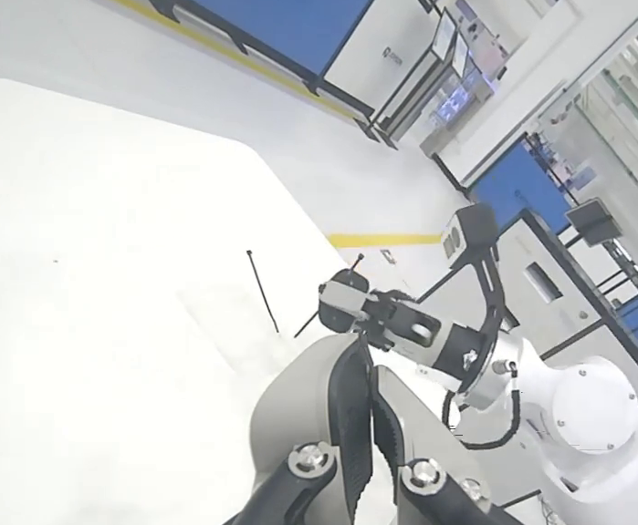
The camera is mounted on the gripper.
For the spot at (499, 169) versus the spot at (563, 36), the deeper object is the spot at (499, 169).
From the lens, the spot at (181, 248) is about 0.48 meters away.
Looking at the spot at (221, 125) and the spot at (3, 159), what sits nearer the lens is the spot at (3, 159).
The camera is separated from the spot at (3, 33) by 1.62 meters.
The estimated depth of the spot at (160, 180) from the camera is 0.54 meters.
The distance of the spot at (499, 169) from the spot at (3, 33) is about 3.78 meters.
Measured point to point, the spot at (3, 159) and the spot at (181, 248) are 0.15 meters apart.
